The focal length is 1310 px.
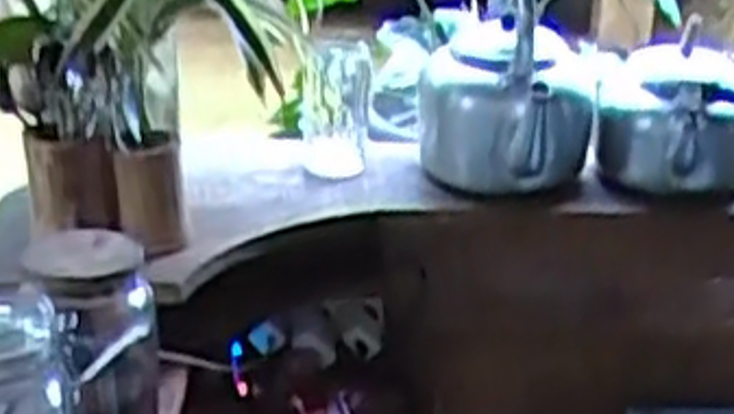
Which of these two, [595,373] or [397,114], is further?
[397,114]

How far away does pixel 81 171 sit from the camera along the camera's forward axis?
1.105 meters

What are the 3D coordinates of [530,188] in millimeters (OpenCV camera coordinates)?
(163, -19, 1304)

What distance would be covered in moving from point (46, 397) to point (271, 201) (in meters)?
0.394

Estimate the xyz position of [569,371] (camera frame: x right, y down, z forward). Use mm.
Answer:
(224, 182, 1428)

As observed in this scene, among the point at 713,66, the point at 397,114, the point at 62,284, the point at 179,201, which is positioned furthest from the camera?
the point at 397,114

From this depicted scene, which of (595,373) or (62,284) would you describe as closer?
(62,284)

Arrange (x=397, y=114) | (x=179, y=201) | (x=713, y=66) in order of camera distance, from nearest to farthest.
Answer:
(x=179, y=201)
(x=713, y=66)
(x=397, y=114)

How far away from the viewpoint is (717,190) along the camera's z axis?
1.346 m

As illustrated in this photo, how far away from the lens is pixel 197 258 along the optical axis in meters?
1.148

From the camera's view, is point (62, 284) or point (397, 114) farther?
point (397, 114)

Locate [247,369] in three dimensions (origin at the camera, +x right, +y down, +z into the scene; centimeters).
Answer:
(-11.8, 16.1, 130.6)

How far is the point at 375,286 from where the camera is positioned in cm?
133.8

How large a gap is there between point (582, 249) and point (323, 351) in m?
0.289

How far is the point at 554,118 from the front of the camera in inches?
50.75

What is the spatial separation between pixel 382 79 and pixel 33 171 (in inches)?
65.86

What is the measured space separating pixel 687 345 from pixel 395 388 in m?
0.330

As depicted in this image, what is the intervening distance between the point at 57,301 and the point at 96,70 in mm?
233

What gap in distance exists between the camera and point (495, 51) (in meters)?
1.315

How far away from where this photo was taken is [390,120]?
2.843 metres

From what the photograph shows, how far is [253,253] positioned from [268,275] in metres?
0.041

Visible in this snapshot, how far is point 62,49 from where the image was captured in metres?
1.120

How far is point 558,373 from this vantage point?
1430 millimetres
